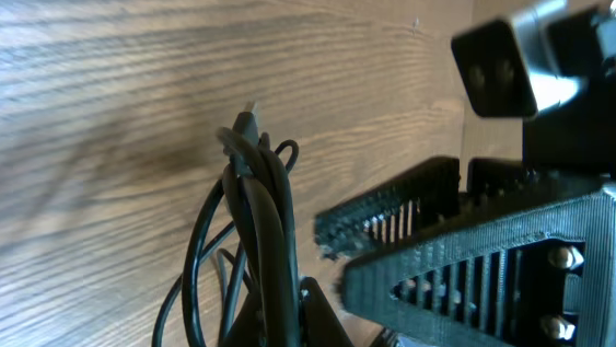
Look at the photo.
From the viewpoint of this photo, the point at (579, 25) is 0.12 m away.
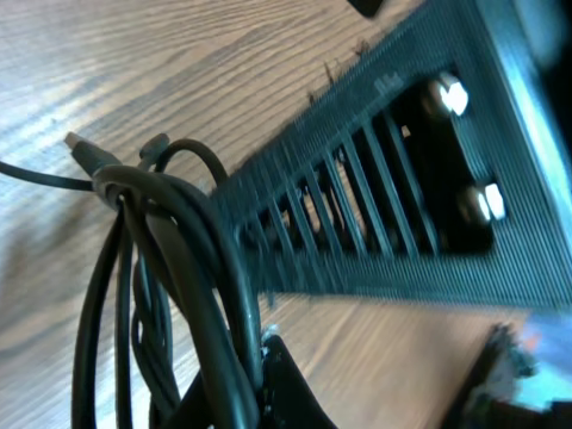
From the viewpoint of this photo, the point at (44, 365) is 0.22 m away.
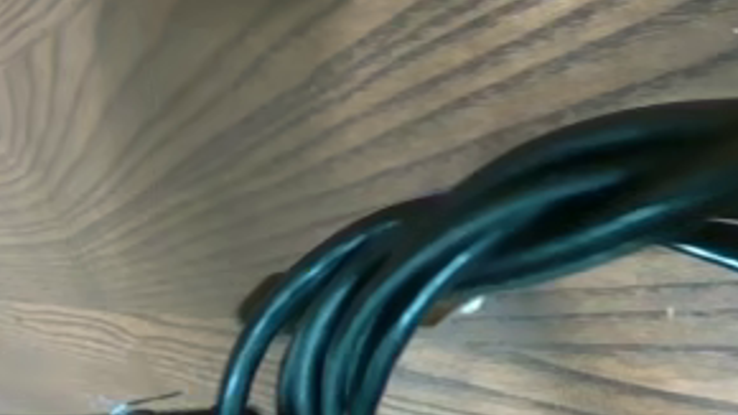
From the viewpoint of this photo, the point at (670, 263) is 0.15 m away.
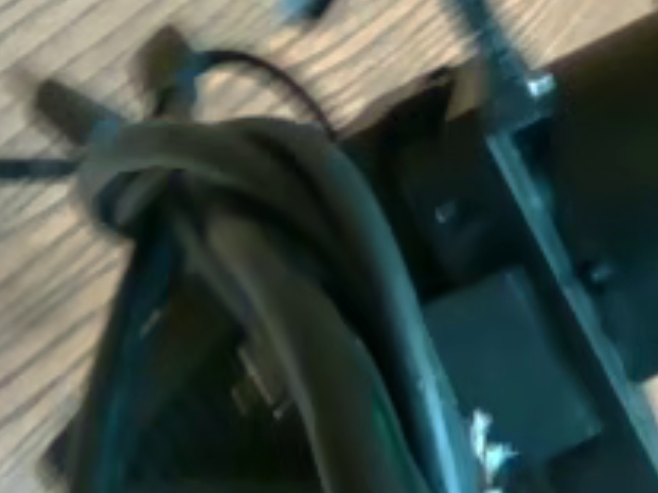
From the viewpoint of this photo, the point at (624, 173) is 0.15 m away.
